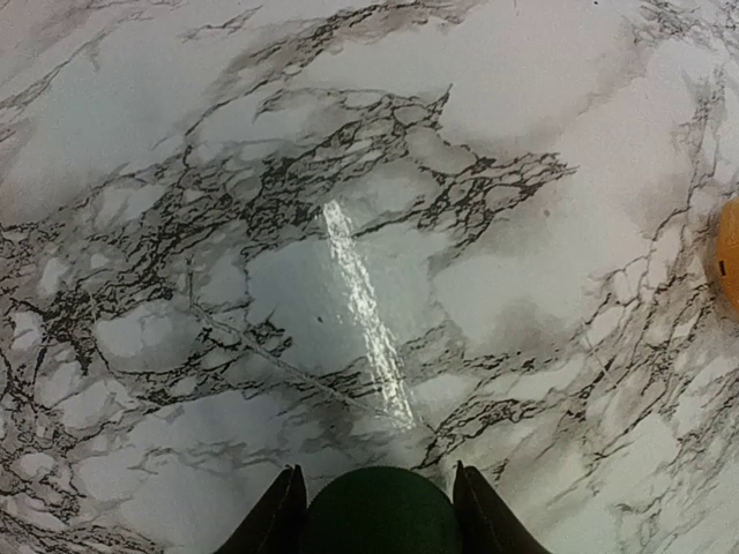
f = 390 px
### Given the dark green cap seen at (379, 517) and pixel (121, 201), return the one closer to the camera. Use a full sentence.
In this photo, of the dark green cap seen at (379, 517) and pixel (121, 201), the one closer to the camera is the dark green cap seen at (379, 517).

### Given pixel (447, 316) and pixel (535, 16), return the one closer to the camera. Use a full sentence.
In this photo, of pixel (447, 316) and pixel (535, 16), the one closer to the camera is pixel (447, 316).

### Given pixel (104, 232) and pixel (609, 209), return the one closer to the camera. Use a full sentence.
In this photo, of pixel (104, 232) and pixel (609, 209), the one closer to the camera is pixel (104, 232).

